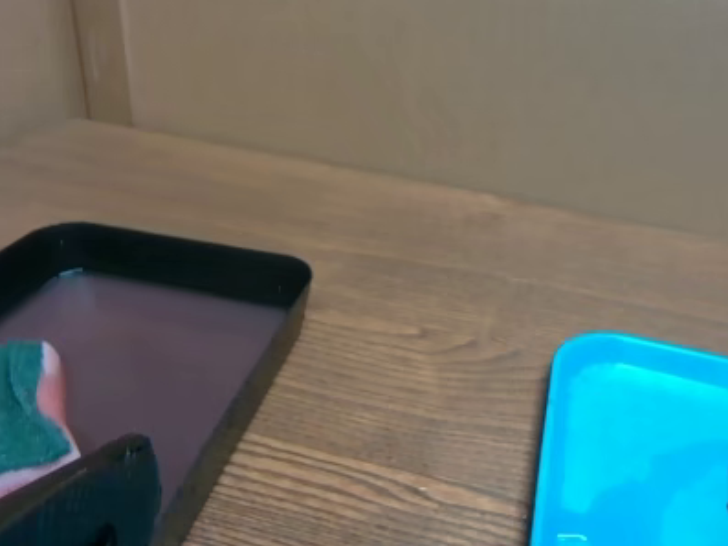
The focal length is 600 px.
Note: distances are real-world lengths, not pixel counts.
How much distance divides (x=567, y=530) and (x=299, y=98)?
1.636 feet

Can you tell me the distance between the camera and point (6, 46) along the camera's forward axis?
24.70 inches

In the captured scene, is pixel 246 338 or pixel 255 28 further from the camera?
pixel 255 28

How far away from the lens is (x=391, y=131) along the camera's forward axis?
2.019 feet

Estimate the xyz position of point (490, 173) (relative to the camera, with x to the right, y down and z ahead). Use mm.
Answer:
(131, -103, 602)

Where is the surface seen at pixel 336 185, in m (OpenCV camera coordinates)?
(-0.026, -0.087, 0.605)

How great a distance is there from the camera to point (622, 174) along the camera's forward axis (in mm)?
558

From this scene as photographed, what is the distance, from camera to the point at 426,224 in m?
0.543

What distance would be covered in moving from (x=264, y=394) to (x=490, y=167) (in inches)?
14.10

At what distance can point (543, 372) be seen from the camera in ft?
1.219

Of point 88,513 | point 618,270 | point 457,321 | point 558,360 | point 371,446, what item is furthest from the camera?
point 618,270

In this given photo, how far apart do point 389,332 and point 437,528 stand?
0.150 m

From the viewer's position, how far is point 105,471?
0.087 metres

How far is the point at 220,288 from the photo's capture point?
42.0 cm

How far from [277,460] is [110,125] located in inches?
21.28

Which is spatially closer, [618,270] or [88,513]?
[88,513]

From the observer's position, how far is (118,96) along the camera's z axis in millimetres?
702
